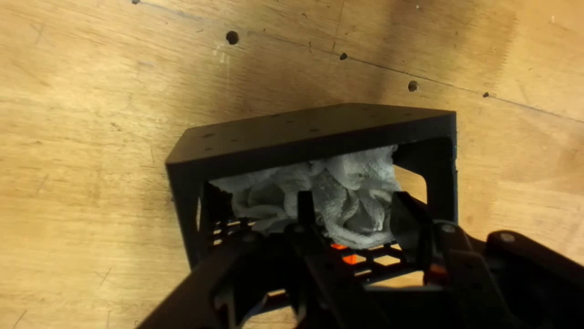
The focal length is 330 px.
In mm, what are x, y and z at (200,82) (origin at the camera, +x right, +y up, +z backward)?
(-70, 64, -255)

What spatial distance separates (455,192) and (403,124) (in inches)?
1.93

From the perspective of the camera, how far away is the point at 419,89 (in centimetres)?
29.7

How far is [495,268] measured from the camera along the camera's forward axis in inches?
4.49

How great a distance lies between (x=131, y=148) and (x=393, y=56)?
0.225m

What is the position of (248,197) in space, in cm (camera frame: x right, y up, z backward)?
(-2.8, -1.9, -20.9)

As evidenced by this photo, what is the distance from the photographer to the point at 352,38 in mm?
273

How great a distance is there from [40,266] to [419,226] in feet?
0.915

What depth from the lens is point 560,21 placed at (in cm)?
31.4

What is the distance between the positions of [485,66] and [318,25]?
16.2cm

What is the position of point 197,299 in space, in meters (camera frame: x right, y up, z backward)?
(-0.025, -0.035, -0.088)

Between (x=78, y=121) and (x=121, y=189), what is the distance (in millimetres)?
58

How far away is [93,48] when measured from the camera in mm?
234

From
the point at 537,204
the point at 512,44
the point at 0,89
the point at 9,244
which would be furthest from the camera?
the point at 537,204

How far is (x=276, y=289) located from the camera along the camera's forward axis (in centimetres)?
12.0

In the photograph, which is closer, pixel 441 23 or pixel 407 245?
pixel 407 245

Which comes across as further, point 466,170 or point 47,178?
point 466,170

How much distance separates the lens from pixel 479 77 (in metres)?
0.308

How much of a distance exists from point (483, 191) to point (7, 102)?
0.409 meters

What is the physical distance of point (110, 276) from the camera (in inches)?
10.66

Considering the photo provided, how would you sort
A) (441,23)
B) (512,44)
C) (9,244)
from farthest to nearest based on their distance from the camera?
(512,44), (441,23), (9,244)

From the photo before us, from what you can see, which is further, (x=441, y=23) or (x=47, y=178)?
(x=441, y=23)

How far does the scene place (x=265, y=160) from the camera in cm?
13.2
